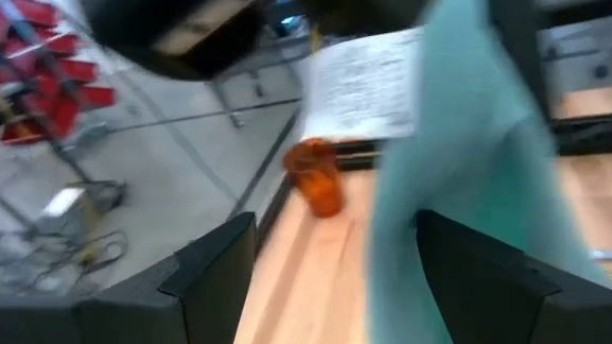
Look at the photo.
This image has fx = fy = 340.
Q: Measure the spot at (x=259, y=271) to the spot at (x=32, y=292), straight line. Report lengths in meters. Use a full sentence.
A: The real-world distance between the spot at (x=259, y=271) and the spot at (x=32, y=292) is approximately 2.30 meters.
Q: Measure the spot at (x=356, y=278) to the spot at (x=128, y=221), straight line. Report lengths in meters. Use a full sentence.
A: The real-world distance between the spot at (x=356, y=278) and the spot at (x=128, y=221) is approximately 2.31 meters.
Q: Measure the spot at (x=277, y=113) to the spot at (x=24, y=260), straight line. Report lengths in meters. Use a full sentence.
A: The real-world distance between the spot at (x=277, y=113) and the spot at (x=24, y=260) is approximately 2.05 meters.
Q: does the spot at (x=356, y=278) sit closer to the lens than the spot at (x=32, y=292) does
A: Yep.
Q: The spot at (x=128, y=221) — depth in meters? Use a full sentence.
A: From the look of it, the spot at (x=128, y=221) is 2.38 meters from the camera.
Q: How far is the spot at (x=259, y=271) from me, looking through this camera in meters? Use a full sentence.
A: In camera coordinates, the spot at (x=259, y=271) has a depth of 0.54 meters.
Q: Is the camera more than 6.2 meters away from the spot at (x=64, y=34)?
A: Nope.
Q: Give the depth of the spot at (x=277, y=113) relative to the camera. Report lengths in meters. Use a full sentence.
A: Seen from the camera, the spot at (x=277, y=113) lies at a depth of 2.98 meters.
